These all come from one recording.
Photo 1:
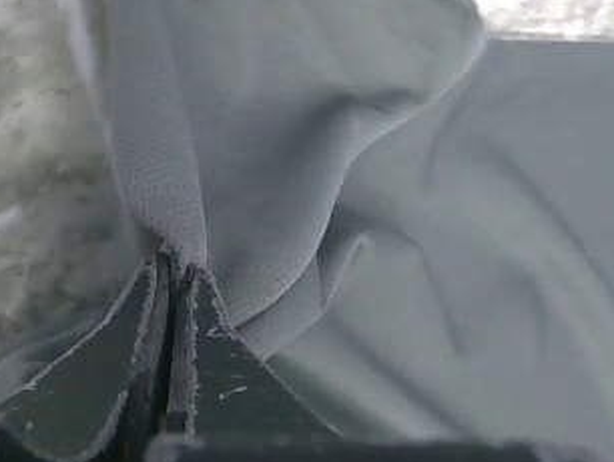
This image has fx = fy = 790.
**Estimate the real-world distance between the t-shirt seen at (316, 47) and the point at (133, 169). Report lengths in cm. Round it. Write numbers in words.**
nine centimetres

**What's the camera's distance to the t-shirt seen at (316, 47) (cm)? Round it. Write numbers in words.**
twenty-four centimetres

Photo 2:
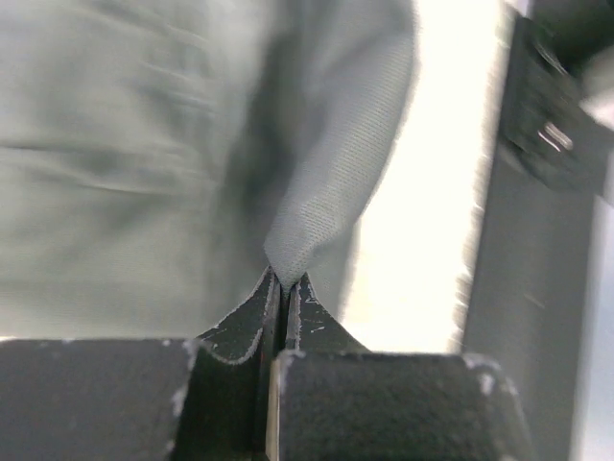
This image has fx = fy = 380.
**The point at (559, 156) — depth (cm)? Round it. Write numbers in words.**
thirty centimetres

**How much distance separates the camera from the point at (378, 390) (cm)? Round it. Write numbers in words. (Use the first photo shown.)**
twenty-seven centimetres

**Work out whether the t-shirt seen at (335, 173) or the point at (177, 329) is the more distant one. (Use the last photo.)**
the point at (177, 329)

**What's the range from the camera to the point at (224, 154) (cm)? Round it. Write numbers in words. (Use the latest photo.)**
twenty-four centimetres

